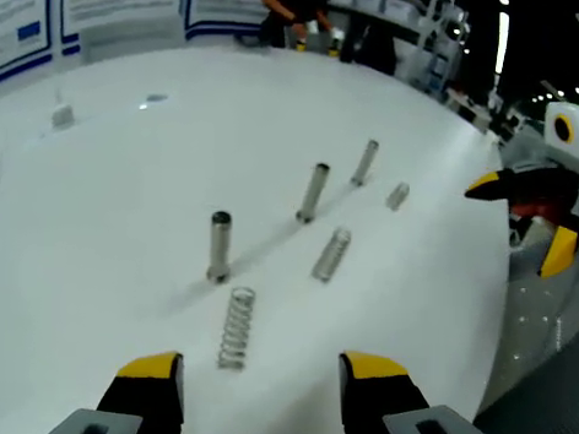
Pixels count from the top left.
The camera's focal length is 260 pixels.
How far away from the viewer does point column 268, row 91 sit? 0.502 m
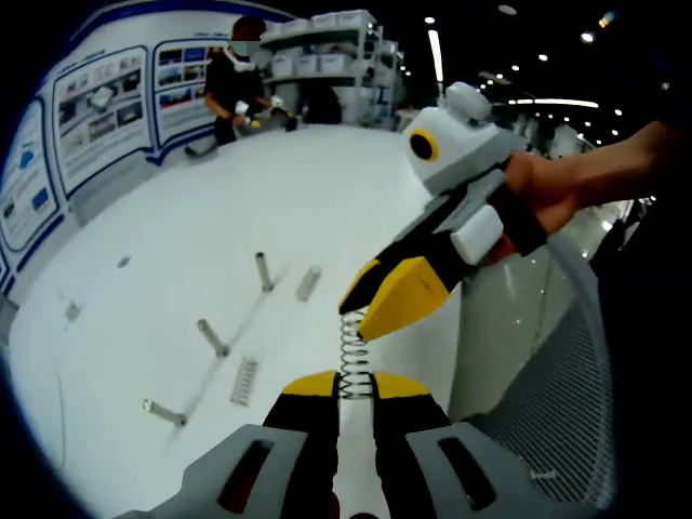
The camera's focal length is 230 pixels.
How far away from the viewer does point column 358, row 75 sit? 1.557 m
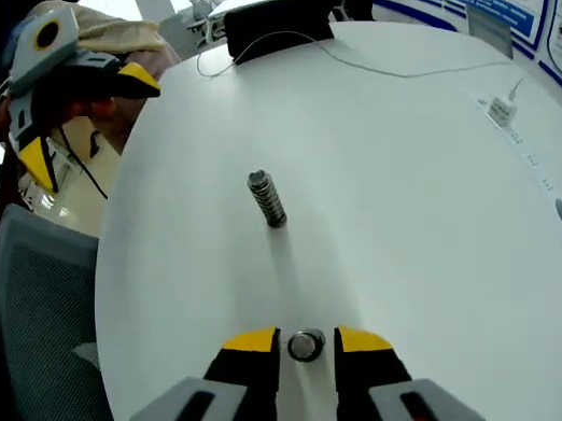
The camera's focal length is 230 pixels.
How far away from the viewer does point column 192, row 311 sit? 0.160 m
